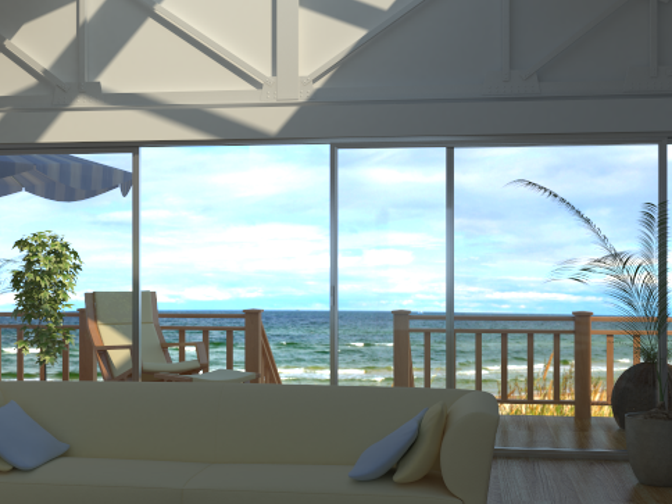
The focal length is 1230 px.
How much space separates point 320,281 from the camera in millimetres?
14518

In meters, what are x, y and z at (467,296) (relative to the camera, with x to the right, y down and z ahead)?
(0.82, 0.28, 7.78)

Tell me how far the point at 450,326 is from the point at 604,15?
83.8 inches

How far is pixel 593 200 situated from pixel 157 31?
3.00m

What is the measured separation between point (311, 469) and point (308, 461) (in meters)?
0.32

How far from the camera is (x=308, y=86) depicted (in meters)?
7.88

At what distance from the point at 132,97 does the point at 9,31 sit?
3.28 ft

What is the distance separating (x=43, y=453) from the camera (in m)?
5.10

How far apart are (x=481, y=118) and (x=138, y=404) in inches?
126

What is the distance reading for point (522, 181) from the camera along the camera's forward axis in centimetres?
775

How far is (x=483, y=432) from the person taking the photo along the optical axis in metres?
4.68

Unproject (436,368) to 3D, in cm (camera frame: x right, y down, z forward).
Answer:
(63, 73, 780)

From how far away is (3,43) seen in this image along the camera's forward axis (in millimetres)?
8170

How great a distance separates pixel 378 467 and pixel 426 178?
3353 mm

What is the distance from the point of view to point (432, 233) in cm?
781

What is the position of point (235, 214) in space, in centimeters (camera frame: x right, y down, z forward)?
(-119, -44, 1451)

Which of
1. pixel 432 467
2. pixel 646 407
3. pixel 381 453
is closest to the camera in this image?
pixel 381 453

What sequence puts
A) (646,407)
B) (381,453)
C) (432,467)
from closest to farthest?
(381,453), (432,467), (646,407)

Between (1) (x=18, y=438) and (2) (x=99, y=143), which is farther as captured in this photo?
(2) (x=99, y=143)

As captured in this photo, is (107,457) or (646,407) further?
(646,407)

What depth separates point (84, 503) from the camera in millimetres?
4810

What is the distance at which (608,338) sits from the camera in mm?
7682

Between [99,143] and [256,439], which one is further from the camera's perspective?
[99,143]
